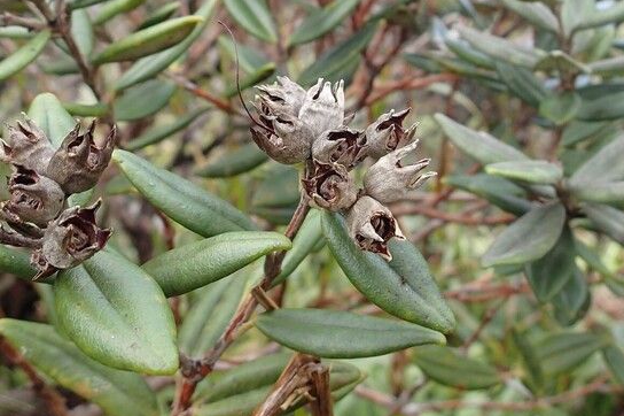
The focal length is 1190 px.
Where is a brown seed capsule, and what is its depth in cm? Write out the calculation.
Location: (70, 240)
Edge pixels: (36, 276), (99, 207)
Span in pixels = √((99 - 36)² + (276 - 207)²) = 93 px
Real span ≈ 1.2 cm
Distance = focal length × real span / span in pixels = 1190 × 1.2 / 93 = 15.4 cm
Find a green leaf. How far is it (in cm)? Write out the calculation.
Location: (341, 332)
Edge pixels: (256, 325), (444, 339)
Span in pixels = √((444 - 256)² + (339 - 325)²) = 189 px
Real span ≈ 2.7 cm
Distance = focal length × real span / span in pixels = 1190 × 2.7 / 189 = 17.0 cm
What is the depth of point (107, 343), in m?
0.146
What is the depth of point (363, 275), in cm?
15.8
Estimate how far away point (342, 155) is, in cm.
15.3
